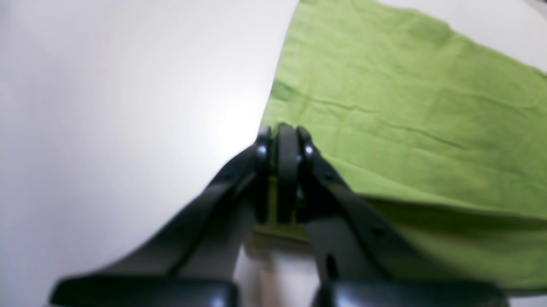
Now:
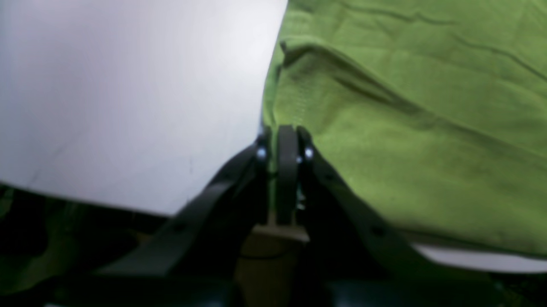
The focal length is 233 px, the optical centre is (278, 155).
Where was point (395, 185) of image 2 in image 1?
out of view
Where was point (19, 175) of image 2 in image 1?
out of view
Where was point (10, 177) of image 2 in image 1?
out of view
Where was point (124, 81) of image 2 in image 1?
out of view
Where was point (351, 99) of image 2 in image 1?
out of view
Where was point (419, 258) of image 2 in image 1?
on the gripper
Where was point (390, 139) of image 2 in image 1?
out of view
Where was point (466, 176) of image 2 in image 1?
out of view
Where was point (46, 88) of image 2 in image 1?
out of view
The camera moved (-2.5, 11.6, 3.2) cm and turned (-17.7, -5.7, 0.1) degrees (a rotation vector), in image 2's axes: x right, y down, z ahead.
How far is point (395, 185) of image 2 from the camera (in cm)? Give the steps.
In image 1: out of view, so can't triangulate
Depth by eye ≈ 14.1 cm
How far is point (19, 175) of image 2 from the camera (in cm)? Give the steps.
In image 1: out of view, so can't triangulate
Depth by eye ≈ 13.6 cm
